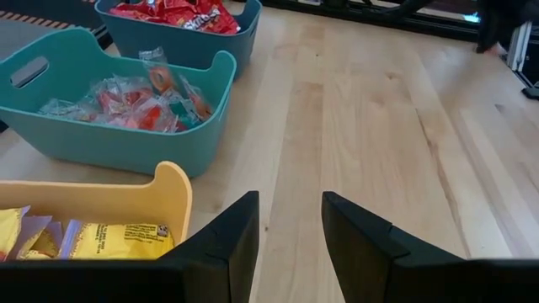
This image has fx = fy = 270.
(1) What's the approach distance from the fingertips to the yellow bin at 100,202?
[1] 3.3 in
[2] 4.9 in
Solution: [1] 3.3 in
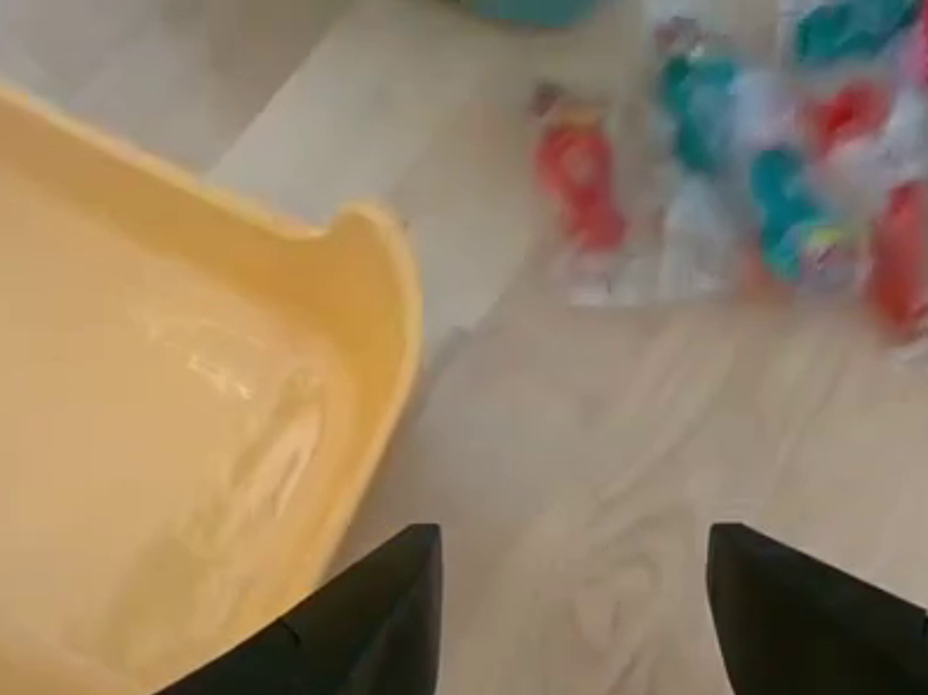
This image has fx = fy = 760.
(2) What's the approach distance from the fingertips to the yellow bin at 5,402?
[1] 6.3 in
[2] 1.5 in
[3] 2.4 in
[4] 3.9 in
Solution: [4] 3.9 in
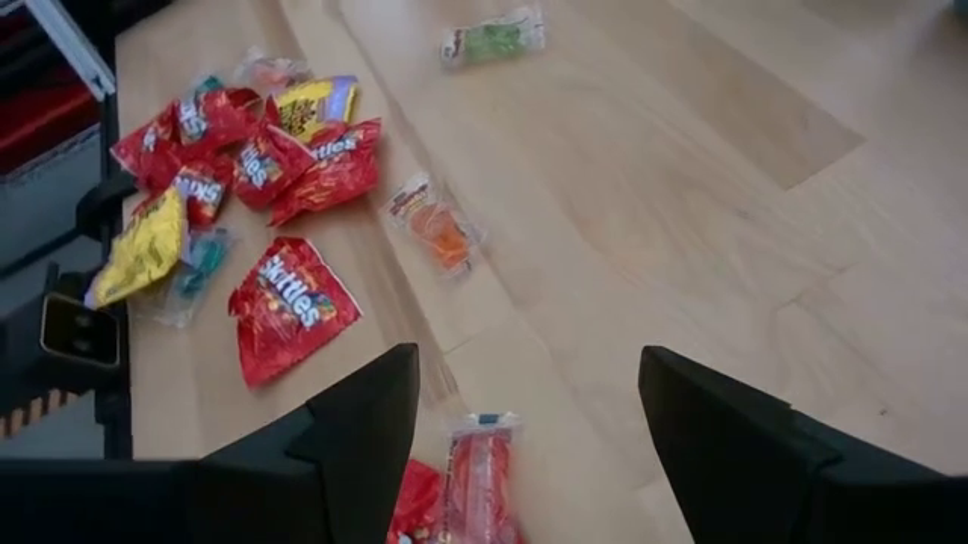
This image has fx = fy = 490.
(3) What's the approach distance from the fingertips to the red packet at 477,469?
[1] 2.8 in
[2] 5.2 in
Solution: [1] 2.8 in
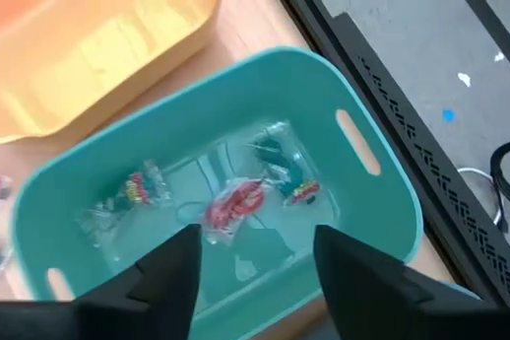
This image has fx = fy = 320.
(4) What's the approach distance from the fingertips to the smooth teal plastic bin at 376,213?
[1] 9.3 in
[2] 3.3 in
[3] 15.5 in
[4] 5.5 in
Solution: [2] 3.3 in
